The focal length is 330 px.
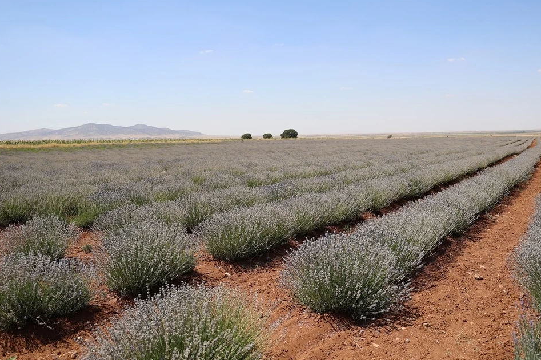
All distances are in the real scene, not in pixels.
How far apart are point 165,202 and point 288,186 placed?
264 cm

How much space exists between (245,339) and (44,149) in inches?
1173

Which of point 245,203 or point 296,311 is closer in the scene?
point 296,311

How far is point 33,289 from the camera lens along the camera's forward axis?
284cm

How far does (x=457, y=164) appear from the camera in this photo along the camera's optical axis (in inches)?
483

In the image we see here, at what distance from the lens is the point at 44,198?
6.31m

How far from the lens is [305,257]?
10.8ft

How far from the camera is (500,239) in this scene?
17.3 ft

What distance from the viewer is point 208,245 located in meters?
4.50

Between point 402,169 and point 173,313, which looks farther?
point 402,169

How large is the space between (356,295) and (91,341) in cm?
200

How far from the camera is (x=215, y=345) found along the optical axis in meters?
2.11

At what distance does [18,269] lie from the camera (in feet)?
9.48

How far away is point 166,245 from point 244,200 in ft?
8.89

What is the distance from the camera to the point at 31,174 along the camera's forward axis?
30.8 feet

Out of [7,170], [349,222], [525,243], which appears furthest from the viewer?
[7,170]

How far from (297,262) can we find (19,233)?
11.2ft

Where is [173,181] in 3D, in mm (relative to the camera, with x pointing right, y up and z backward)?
(-2452, -22, -8477)

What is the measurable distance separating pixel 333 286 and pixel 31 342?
2479mm

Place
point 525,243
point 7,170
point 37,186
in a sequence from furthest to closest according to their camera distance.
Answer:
point 7,170, point 37,186, point 525,243

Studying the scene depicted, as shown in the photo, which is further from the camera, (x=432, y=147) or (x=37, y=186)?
(x=432, y=147)

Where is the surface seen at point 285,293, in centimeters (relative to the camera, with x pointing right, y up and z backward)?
(16, -119, -353)

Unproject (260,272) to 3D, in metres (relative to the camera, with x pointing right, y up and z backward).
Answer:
(-0.12, -1.14, -4.12)
